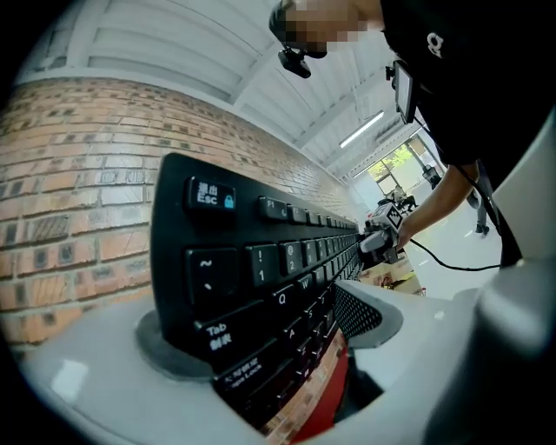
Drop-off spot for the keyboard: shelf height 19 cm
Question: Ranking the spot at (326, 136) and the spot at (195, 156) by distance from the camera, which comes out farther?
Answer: the spot at (326, 136)

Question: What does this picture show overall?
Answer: A fisheye view of a black keyboard held between pale gripper jaws, with a brick wall on the left and a person in a dark top on the right.

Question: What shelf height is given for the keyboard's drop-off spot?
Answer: 19 cm

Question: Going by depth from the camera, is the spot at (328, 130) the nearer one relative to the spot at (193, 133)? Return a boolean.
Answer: false

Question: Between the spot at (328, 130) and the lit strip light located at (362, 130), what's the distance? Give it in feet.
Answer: 2.5 ft

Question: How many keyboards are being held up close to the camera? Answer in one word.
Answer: One

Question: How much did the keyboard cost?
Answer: Can't tell from the photo.

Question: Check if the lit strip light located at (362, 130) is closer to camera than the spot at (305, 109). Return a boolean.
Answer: false

